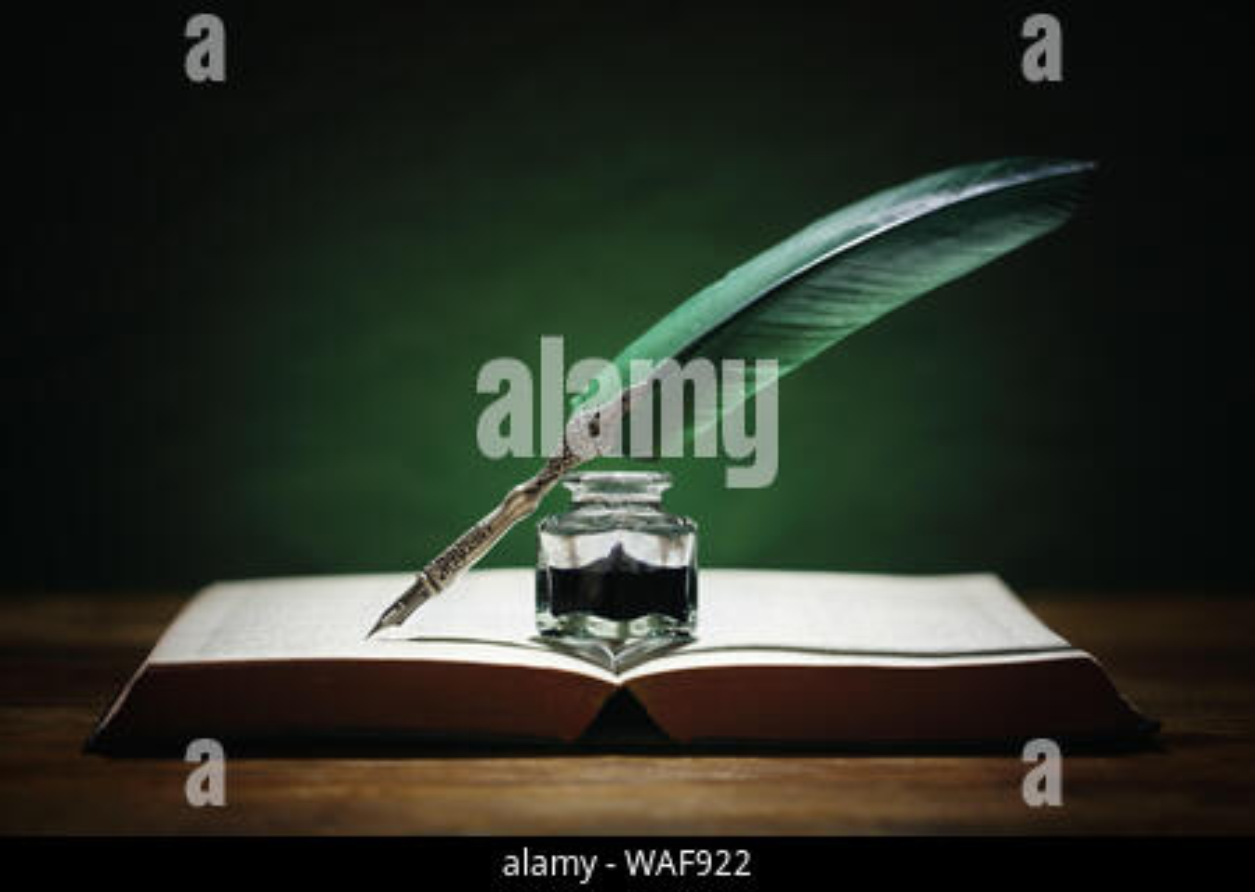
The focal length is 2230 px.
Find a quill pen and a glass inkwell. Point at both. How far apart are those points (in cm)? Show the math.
Quill pen: pixel (793, 310), depth ~ 69.3 cm
Glass inkwell: pixel (617, 564), depth ~ 69.8 cm
Difference across the image ~ 9.6 cm
Depth difference = 69.8 - 69.3 = 0.5 cm
Straight-line distance = sqrt(difference across the image**2 + depth difference**2) = sqrt(9.6**2 + 0.5**2) = 9.6 cm
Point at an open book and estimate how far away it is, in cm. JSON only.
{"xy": [684, 687], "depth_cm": 63.8}
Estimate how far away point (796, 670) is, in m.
0.640
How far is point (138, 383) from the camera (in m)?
0.907
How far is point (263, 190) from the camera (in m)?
0.899
